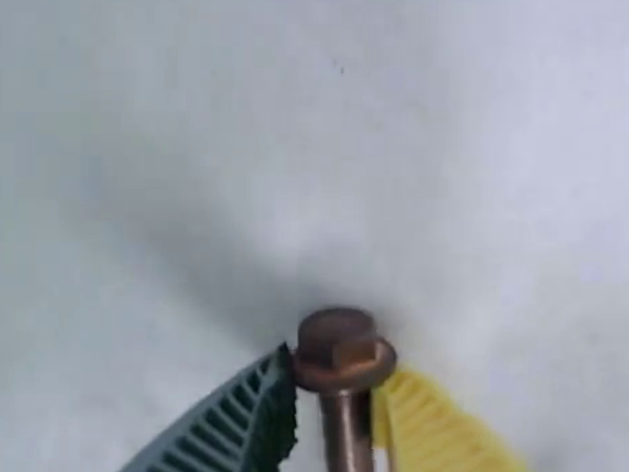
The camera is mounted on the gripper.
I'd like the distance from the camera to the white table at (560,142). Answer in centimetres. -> Roughly 11.1 centimetres from the viewpoint.
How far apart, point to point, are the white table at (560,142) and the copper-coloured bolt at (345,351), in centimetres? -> About 5.4 centimetres.
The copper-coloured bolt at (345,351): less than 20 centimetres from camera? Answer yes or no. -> yes
